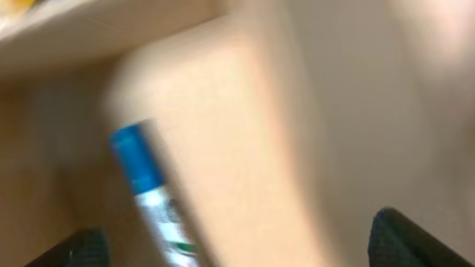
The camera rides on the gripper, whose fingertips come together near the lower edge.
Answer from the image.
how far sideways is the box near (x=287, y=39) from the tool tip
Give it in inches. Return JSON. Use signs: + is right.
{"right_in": 1.3}
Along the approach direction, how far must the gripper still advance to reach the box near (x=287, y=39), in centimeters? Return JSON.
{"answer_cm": 14.7}
